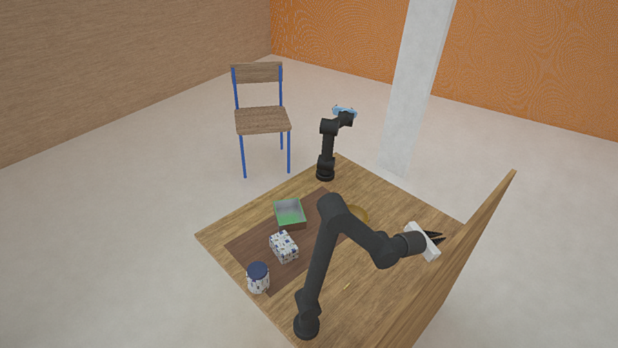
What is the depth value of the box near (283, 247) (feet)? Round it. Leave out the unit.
4
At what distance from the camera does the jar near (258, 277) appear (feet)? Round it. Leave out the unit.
4
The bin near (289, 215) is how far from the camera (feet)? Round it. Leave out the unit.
5
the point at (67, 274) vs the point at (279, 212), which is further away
point at (67, 274)
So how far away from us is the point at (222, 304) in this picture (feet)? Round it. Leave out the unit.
6
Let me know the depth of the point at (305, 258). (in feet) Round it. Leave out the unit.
4
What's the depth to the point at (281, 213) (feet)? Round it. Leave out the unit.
5
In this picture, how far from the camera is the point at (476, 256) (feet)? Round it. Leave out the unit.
7
